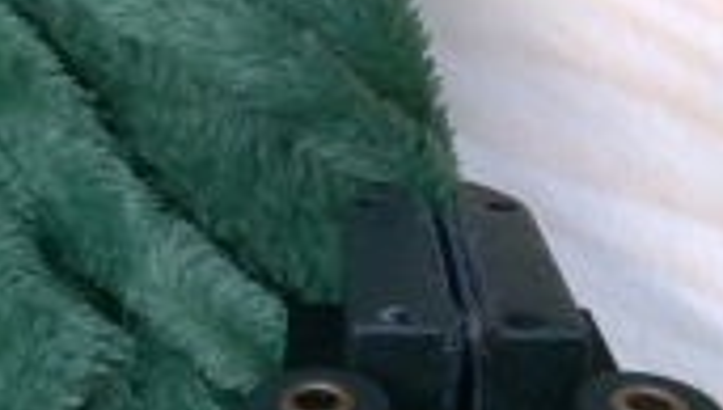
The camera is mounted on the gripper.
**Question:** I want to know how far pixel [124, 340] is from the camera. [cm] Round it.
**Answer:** Roughly 10 centimetres.

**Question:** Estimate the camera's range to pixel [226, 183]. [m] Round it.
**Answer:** Roughly 0.11 metres.

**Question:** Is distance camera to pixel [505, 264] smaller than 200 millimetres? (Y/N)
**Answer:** Y.

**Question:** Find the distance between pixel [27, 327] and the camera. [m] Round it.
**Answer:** Roughly 0.10 metres.

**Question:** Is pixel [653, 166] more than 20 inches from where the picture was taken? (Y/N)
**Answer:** N.

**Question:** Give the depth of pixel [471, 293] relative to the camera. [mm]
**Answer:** Roughly 84 millimetres.

